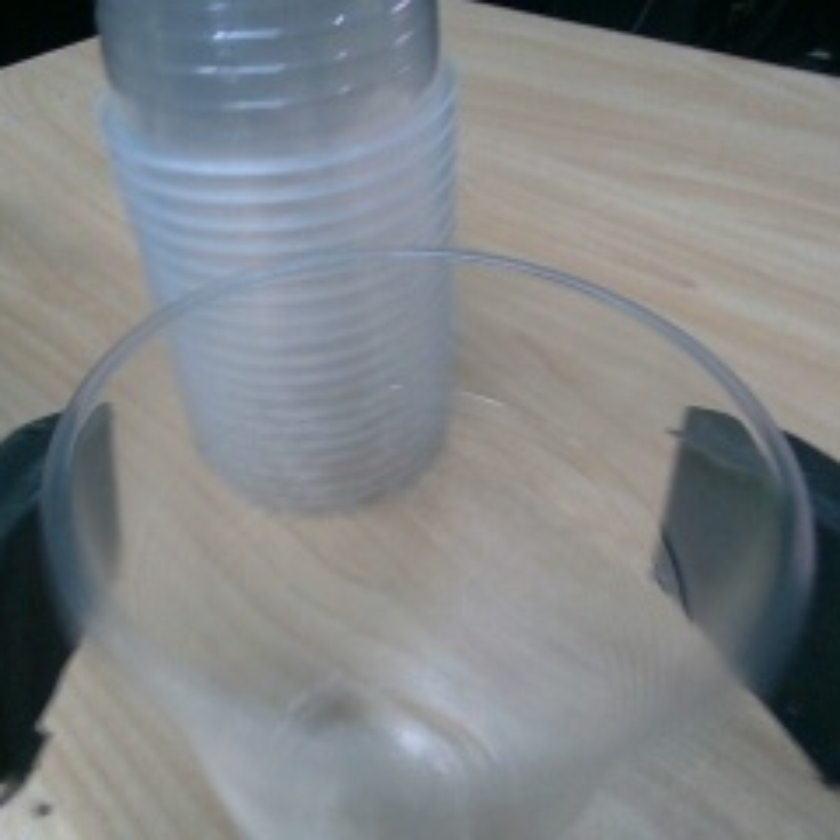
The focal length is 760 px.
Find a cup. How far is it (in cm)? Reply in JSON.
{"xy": [411, 656], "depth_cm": 15.9}
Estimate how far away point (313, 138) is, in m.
0.126
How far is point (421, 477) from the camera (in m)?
0.195
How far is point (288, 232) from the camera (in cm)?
13.5
